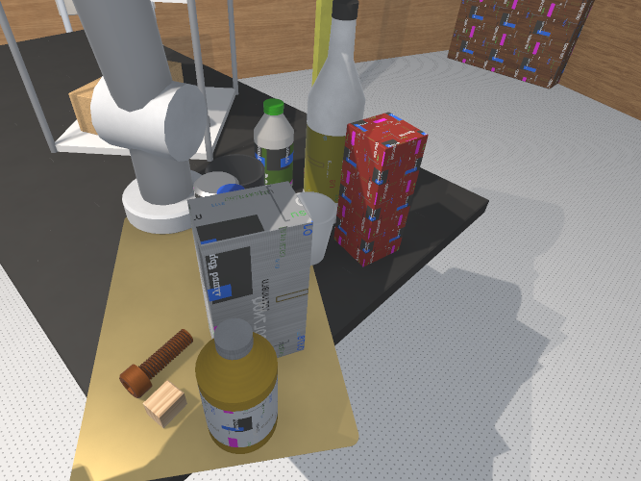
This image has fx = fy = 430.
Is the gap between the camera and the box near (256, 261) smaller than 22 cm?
no
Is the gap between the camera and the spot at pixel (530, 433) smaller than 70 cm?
no
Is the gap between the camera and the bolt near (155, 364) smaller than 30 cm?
no
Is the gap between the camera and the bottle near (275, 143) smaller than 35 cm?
no
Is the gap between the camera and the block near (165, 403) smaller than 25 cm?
no
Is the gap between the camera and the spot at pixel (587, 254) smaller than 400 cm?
yes
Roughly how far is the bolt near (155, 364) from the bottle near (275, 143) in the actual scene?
35.2 cm
